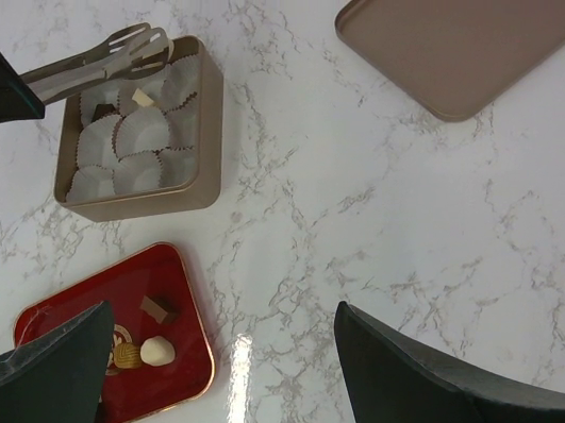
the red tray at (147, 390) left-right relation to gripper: Left
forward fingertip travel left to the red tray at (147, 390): 0.093 meters
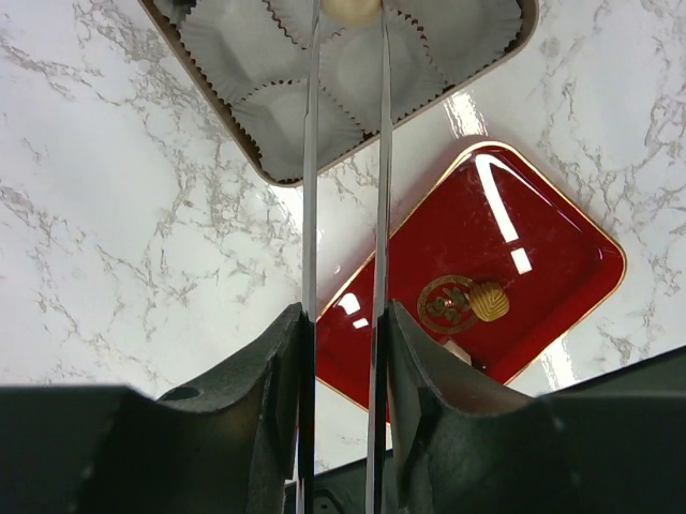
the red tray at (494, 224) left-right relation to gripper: Right
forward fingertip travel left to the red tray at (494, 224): 0.146 meters
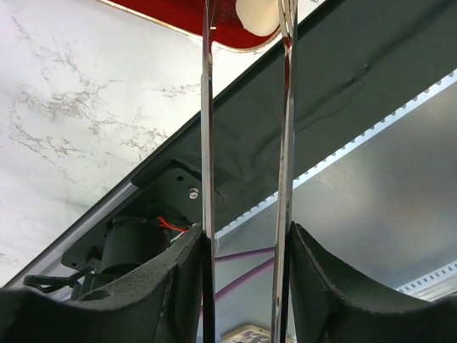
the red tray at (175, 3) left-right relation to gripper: Left
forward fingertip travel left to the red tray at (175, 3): 0.147 meters
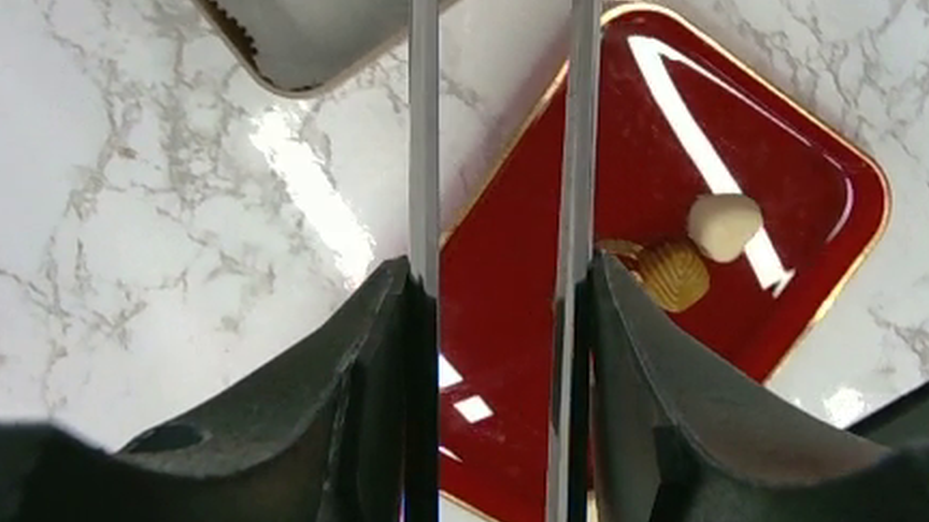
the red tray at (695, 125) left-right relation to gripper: Right
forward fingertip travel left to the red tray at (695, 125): 0.177 meters
